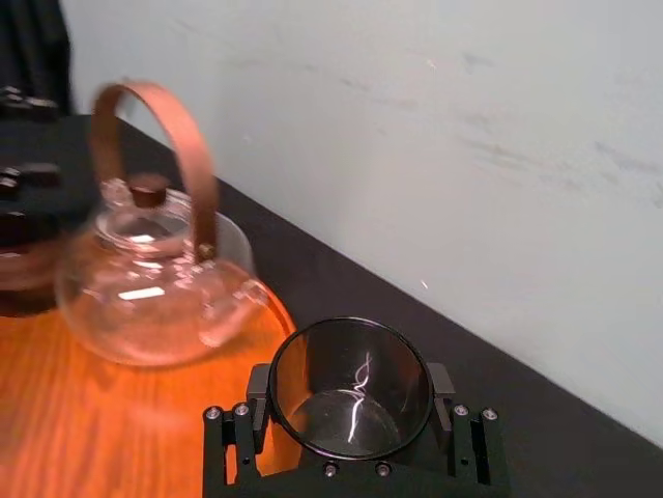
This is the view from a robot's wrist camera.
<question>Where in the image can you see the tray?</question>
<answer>column 62, row 425</answer>
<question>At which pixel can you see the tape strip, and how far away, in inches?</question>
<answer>I can't tell, because I don't see any tape strip.</answer>
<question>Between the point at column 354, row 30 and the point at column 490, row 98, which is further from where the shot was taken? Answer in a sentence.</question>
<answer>Given the point at column 490, row 98 and the point at column 354, row 30, the farther one from the lens is the point at column 354, row 30.</answer>
